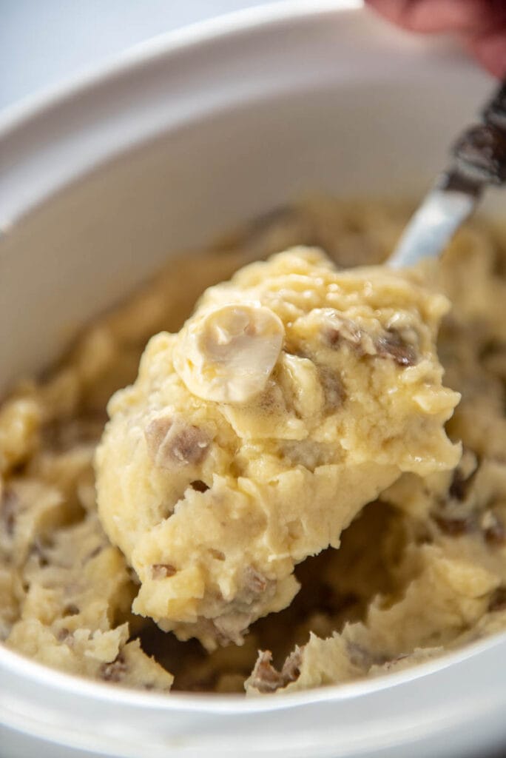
[request] dist the lump of potato located at (268, 436) to the spot at pixel (346, 84)? Answer in a sentence.
[reply] The distance separating the lump of potato located at (268, 436) and the spot at pixel (346, 84) is roughly 12.6 cm.
[request] How far from the camera would you say the spot at pixel (346, 84) is? Answer in a sentence.
[reply] The spot at pixel (346, 84) is at a depth of 38.4 cm.
[request] Which one is closer to the lens, the spot at pixel (458, 286) or the lump of potato located at (268, 436), in this image? Answer in a sentence.
[reply] From the camera's viewpoint, the closer of the spot at pixel (458, 286) and the lump of potato located at (268, 436) is the lump of potato located at (268, 436).
